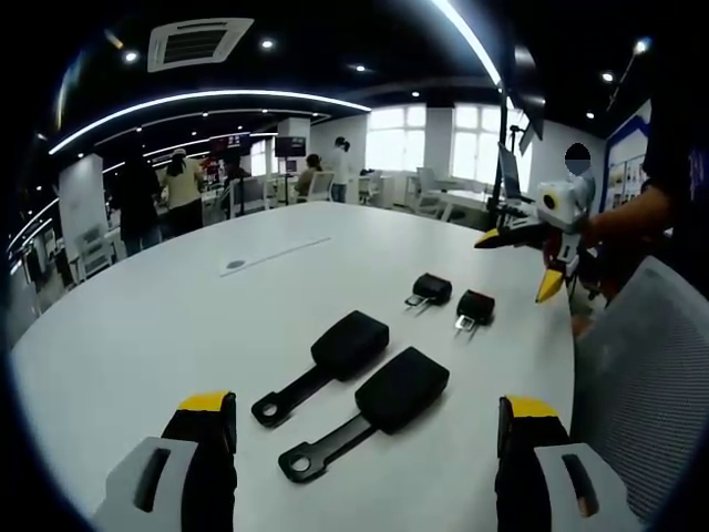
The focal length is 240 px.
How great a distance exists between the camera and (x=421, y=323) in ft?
0.98

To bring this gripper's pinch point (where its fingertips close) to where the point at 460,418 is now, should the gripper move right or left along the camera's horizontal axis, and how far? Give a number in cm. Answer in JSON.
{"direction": "right", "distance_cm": 8.3}

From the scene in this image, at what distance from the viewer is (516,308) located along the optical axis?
32.5cm

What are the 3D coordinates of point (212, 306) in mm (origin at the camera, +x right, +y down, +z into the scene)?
(-247, 37, 320)

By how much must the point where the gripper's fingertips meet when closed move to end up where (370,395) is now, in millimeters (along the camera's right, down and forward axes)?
(1, 33, 62)

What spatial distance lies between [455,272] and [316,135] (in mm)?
6737

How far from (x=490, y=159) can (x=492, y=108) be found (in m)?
1.07

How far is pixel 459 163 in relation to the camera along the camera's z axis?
3.67m

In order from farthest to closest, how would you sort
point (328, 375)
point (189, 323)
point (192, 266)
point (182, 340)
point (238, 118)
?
point (238, 118)
point (192, 266)
point (189, 323)
point (182, 340)
point (328, 375)

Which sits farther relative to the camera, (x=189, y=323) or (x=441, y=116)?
(x=441, y=116)

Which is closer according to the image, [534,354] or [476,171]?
[534,354]

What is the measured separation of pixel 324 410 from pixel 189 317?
26.6 centimetres

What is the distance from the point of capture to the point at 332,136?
17.191 ft

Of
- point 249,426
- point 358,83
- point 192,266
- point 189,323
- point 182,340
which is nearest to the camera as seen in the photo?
point 249,426

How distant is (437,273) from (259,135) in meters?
7.03

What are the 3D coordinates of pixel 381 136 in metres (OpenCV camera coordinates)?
(0.373, -3.284, 4.491)

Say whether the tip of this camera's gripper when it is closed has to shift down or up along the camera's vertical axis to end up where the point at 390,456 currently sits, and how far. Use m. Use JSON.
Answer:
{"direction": "down", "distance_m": 0.079}

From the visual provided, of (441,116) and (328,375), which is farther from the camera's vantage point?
(441,116)

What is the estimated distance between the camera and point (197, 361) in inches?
8.61

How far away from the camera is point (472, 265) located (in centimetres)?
46.3

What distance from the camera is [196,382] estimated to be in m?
0.19

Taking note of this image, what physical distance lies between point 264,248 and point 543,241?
1.897 ft

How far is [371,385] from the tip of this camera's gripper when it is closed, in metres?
0.07

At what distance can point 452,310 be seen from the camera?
0.32 metres

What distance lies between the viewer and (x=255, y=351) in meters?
0.25

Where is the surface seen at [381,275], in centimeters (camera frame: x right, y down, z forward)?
(3.0, -1.5, 41.6)

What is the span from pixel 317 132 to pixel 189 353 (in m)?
6.89
